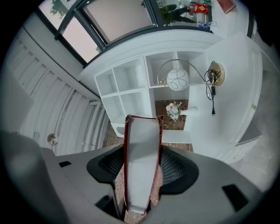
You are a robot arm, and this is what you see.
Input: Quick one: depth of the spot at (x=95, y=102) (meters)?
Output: approximately 1.526 m
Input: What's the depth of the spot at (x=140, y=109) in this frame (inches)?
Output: approximately 41.2 in
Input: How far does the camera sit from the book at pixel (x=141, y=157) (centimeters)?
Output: approximately 8.5 cm
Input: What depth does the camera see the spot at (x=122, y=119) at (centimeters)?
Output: approximately 105.8 cm
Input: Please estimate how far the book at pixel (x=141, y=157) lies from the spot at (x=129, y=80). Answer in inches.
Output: approximately 38.6 in
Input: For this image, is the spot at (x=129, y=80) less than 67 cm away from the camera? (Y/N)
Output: N
